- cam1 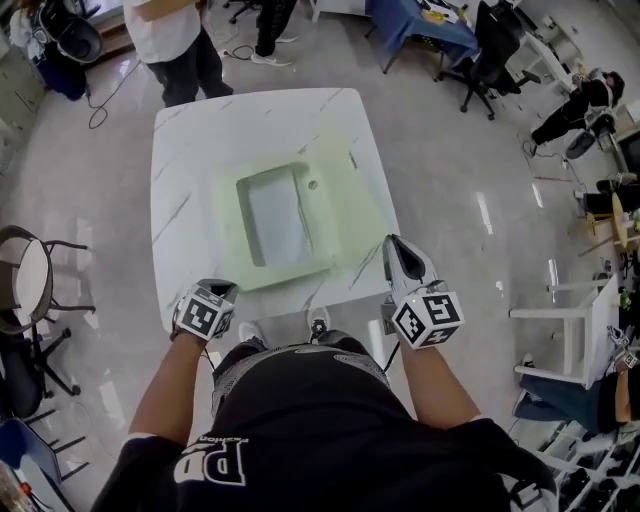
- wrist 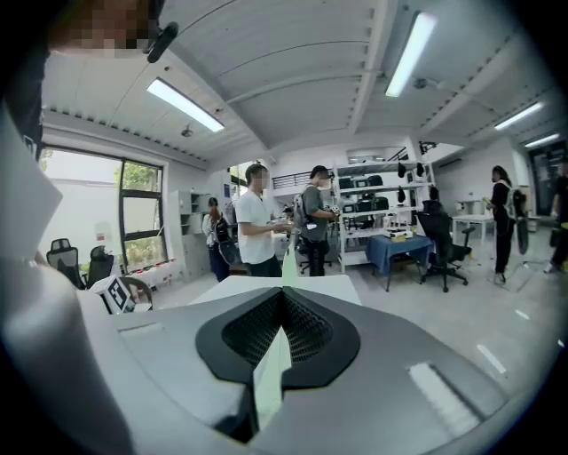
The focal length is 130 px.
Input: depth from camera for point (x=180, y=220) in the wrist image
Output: It's 227 cm away.
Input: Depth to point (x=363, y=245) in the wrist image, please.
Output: I'd estimate 279 cm.
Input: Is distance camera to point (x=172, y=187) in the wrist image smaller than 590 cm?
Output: yes
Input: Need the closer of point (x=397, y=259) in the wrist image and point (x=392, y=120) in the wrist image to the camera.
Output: Point (x=397, y=259) in the wrist image is closer to the camera.
